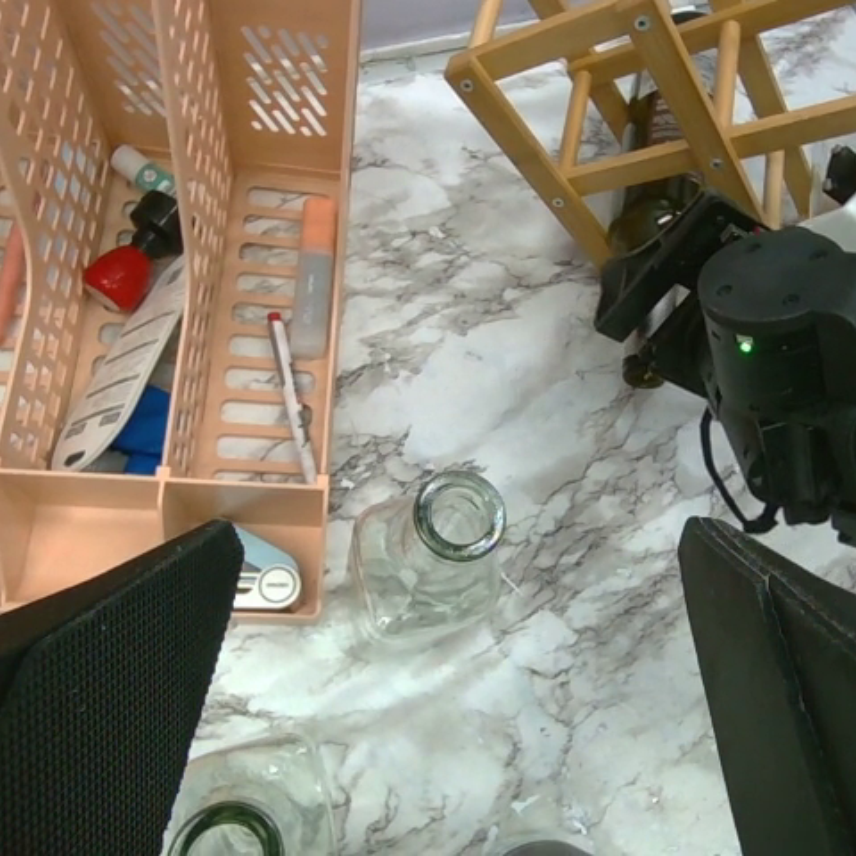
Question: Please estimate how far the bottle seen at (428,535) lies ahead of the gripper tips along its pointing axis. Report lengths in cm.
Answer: 4.9 cm

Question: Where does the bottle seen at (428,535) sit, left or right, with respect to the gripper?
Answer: Left

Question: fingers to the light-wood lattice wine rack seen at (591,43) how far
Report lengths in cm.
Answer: 33.4 cm

